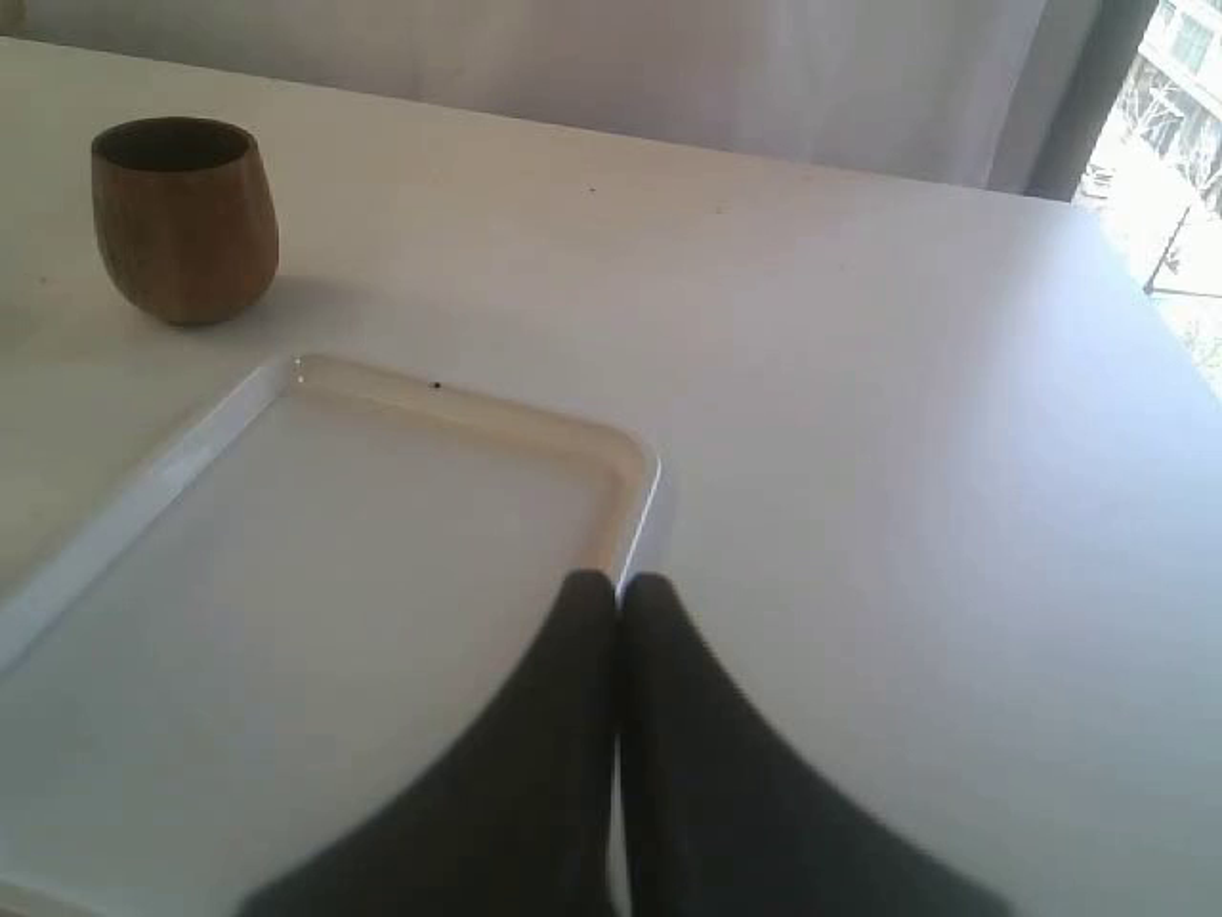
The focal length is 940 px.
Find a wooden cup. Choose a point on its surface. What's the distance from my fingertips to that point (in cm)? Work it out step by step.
Where the fingertips would meet: pixel (621, 678), depth ≈ 12.0 cm
Wooden cup: pixel (184, 216), depth ≈ 40.2 cm
Ahead = object depth - fingertip depth = 40.2 - 12.0 = 28.2 cm
Right of the fingertips ≈ -18.1 cm
Down from the fingertips ≈ -11.7 cm
Total distance = √(ahead² + right² + down²) = √(28.2² + (-18.1)² + (-11.7)²) = 35.5 cm
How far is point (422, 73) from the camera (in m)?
0.72
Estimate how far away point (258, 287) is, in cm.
44.4
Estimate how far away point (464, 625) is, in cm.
31.4
